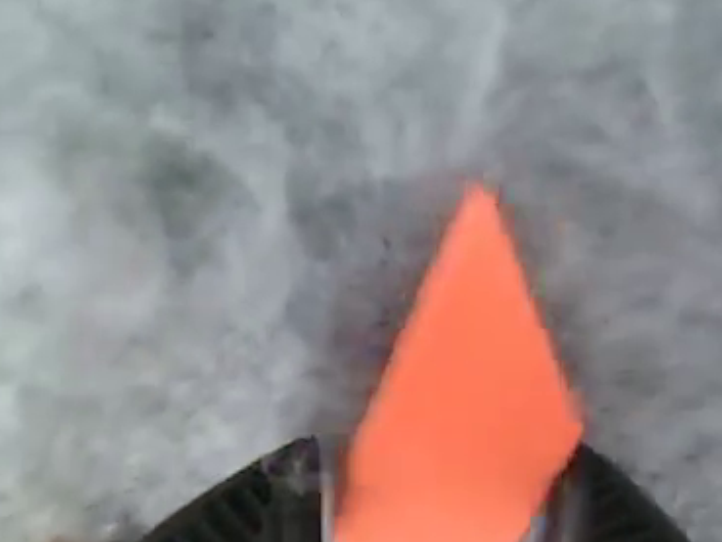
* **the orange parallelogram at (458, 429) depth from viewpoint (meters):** 0.105
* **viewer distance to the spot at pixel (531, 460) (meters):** 0.105
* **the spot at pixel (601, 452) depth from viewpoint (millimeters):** 119
